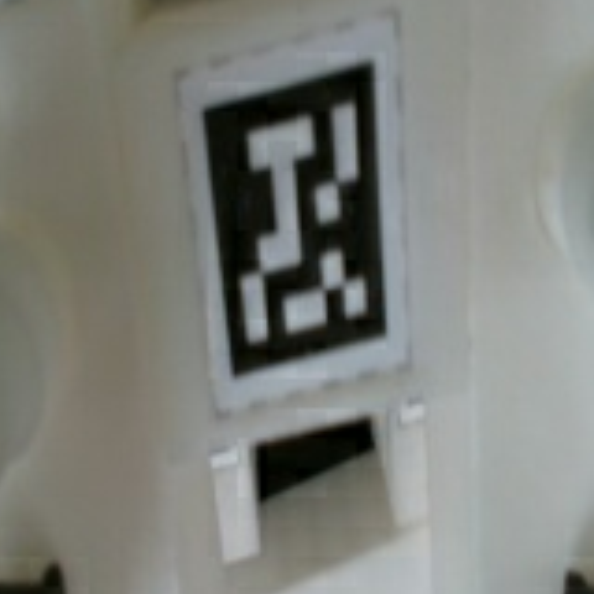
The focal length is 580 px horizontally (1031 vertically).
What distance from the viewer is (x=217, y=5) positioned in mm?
69

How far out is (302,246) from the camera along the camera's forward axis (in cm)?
7.3

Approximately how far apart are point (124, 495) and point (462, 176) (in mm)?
47

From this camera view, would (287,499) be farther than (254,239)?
Yes

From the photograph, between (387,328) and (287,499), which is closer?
(387,328)

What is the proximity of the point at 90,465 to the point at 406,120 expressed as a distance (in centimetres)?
4.5

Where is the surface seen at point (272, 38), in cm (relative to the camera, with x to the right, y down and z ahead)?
(-0.3, -1.7, 6.7)

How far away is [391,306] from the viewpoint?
0.245 ft

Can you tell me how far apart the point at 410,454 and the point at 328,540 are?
0.028 metres

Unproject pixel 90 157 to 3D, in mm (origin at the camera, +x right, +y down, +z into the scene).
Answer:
(-22, -8, 61)

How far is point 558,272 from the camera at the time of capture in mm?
69

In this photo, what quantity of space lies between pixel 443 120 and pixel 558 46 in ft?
0.042

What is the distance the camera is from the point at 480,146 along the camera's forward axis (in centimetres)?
6.8

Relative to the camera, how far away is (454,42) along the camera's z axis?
6.8 cm

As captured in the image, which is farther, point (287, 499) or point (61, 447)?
point (287, 499)

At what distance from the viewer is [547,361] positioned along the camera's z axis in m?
0.072

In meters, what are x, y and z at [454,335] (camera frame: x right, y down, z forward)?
(0.019, 0.003, 0.073)

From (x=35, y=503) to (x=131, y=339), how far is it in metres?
0.018

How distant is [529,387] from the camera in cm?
7.3

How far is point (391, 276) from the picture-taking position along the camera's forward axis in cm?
7.4
